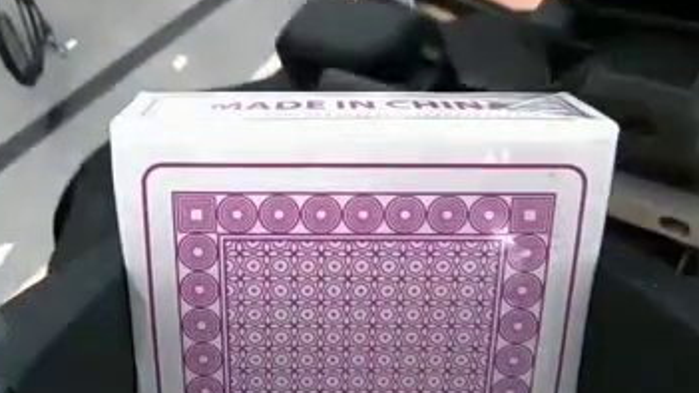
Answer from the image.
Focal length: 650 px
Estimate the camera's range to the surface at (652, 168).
14.8 centimetres

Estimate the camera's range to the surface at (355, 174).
8.3 centimetres

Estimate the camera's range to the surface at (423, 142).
8.2 centimetres

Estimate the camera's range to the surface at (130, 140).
7.9 centimetres

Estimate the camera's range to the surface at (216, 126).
8.0 centimetres

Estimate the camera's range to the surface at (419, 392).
9.7 centimetres

